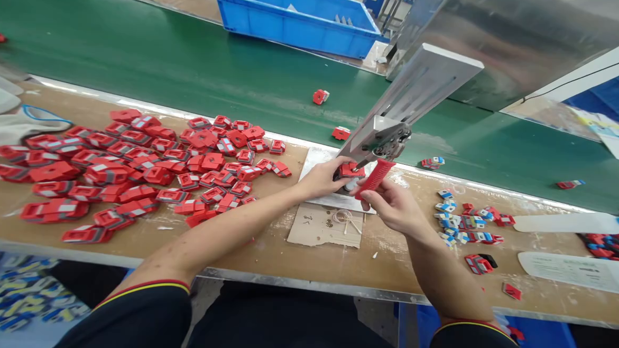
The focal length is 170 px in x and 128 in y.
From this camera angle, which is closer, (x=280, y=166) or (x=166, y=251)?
(x=166, y=251)

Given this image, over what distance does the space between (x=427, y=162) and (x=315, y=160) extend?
36.3 cm

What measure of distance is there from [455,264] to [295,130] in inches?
20.30

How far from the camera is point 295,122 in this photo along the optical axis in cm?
51.8

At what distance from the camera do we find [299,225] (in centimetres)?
34.5

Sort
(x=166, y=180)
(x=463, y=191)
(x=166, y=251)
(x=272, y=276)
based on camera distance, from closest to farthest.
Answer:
(x=166, y=251)
(x=272, y=276)
(x=166, y=180)
(x=463, y=191)

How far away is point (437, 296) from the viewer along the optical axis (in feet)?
0.784

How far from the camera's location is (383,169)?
0.215m

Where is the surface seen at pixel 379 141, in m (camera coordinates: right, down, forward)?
(0.108, -0.065, 0.251)

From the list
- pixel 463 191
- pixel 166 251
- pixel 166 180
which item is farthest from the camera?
pixel 463 191

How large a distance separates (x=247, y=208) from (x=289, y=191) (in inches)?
2.97

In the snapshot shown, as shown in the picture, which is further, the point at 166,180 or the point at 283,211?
the point at 166,180

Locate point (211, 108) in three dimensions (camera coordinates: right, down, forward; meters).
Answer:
(-0.271, -0.242, 0.486)

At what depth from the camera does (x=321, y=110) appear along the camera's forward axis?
1.816 ft

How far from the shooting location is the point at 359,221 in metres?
0.369

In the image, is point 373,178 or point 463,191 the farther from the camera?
point 463,191

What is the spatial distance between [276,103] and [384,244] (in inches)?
23.86

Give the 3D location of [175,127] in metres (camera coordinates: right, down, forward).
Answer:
(-0.335, -0.154, 0.439)

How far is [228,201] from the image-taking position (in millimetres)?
319

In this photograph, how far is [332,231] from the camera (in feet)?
1.148

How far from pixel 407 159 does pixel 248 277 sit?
57.9 centimetres

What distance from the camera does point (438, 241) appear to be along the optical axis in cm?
21.6

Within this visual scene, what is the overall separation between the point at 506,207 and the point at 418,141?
0.383 m
